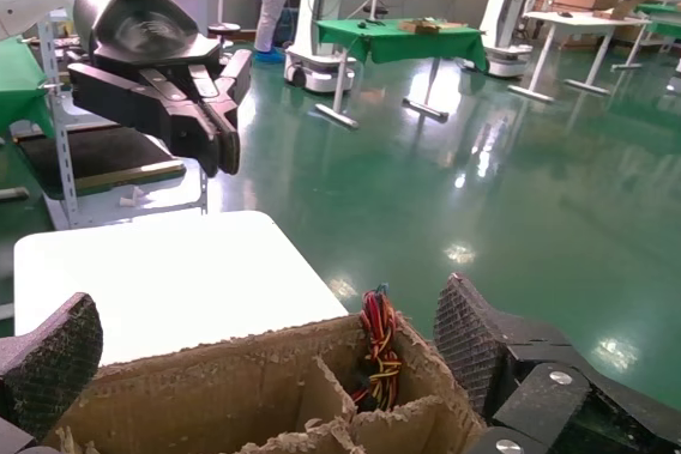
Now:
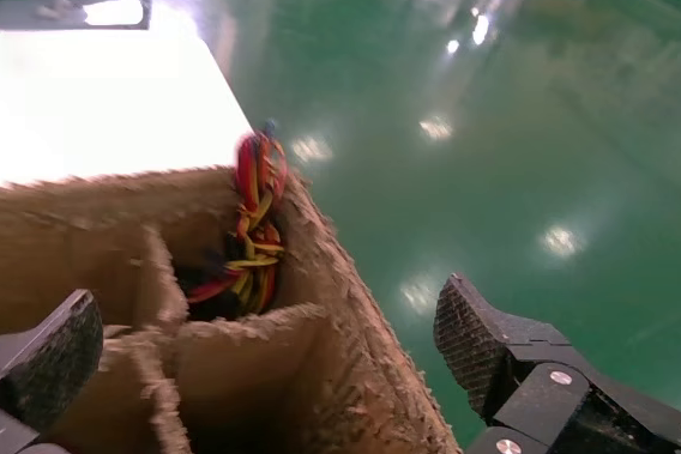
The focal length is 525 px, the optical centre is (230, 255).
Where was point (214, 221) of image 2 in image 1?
[350, 350]
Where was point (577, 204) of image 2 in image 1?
[614, 309]
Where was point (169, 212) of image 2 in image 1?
[324, 347]
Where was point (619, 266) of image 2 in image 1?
[673, 364]
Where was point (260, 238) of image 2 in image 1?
[386, 358]
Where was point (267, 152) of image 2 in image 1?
[385, 302]
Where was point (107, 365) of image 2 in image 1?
[314, 444]
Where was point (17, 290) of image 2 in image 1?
[228, 408]
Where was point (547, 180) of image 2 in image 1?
[579, 290]
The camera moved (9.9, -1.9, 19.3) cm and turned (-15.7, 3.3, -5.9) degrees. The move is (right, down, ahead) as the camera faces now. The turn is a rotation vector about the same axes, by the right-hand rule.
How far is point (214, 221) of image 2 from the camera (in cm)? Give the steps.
Match in image 1: (350, 350)
Lens distortion: small
With the camera's turn undone = (350, 350) rotated by (15.7, -3.3, 5.9) degrees = (314, 215)
Parallax in x = 314 − 214 = 100 px
Pixels from centre = 314 − 230 = 84 px
Depth = (focal length × move right − pixels from centre × move ahead) ÷ parallax = (525 × 9.9 − 84 × 19.3) ÷ 100 = (5197.5 − 1621.2) ÷ 100 = 3576.3 ÷ 100 = 35.8 cm
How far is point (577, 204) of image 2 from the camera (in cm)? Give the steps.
Match in image 1: (614, 309)
Lens distortion: small
With the camera's turn undone = (614, 309) rotated by (15.7, -3.3, 5.9) degrees = (569, 202)
Parallax in x = 569 − 577 = -8 px, too small to triangulate
Depth by eye ≈ 188.7 cm
